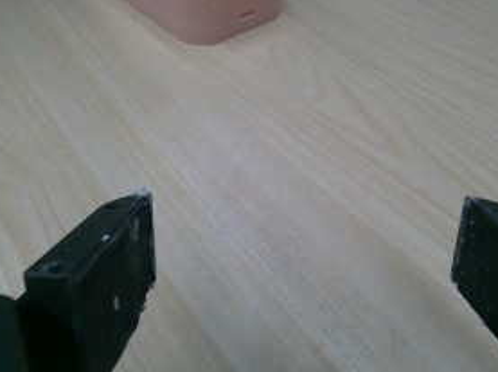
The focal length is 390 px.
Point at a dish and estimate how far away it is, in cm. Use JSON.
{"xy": [200, 4], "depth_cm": 23.2}
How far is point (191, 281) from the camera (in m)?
0.148
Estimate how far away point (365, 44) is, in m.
0.268
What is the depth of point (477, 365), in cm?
13.8
